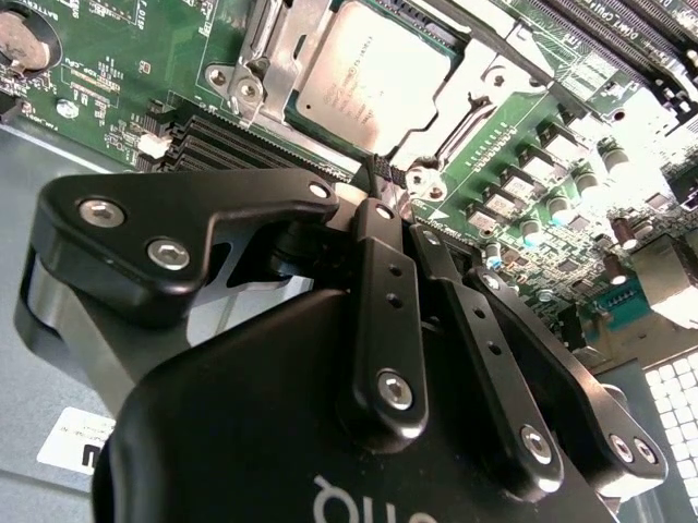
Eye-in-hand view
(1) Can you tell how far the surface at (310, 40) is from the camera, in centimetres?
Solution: 13.7
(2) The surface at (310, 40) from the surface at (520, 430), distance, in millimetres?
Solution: 125
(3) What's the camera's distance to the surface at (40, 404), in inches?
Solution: 5.2
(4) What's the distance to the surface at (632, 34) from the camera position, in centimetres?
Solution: 12.7
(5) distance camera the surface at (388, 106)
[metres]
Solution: 0.148
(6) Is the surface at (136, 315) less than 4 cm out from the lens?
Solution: no
